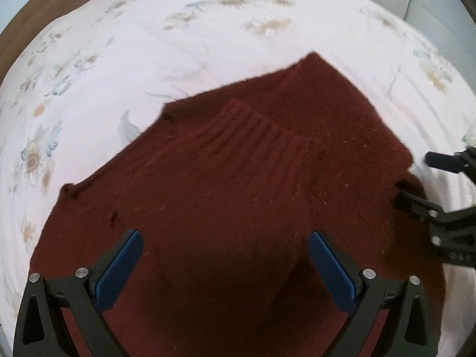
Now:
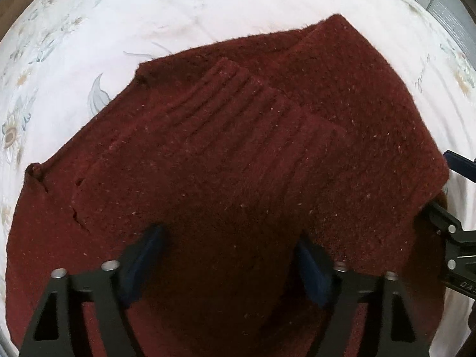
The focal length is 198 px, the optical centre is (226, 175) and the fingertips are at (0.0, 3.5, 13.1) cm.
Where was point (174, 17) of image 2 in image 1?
[185, 62]
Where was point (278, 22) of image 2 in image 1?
[268, 63]
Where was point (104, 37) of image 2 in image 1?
[126, 77]
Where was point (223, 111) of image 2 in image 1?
[236, 137]
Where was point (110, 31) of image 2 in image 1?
[131, 72]
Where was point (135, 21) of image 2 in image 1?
[153, 65]
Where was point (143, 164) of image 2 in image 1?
[177, 173]
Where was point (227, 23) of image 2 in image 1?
[228, 66]
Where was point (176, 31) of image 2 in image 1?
[188, 75]
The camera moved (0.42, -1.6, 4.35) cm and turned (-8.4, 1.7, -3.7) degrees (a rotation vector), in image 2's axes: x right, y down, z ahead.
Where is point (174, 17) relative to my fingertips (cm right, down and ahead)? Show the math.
Match in image 1: (185, 62)
Lens distortion: too large to triangulate
Estimated depth ≈ 14.3 cm
Right of the camera ≈ -5.0 cm
Down from the camera ≈ -15.6 cm
Offset = (right, down, depth) - fingertips = (-5.0, -15.6, 14.3) - (0.0, 3.5, 13.1) = (-5.0, -19.1, 1.2) cm
Is that point where the fingertips would close? no
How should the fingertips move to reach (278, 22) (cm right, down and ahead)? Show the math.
Match in image 1: (268, 63)
Lens distortion: too large to triangulate
Estimated depth ≈ 12.5 cm
Right of the camera ≈ 4.4 cm
Down from the camera ≈ -12.9 cm
Offset = (right, down, depth) - fingertips = (4.4, -12.9, 12.5) - (0.0, 3.5, 13.1) = (4.4, -16.4, -0.6) cm
Is that point where the fingertips would close? no
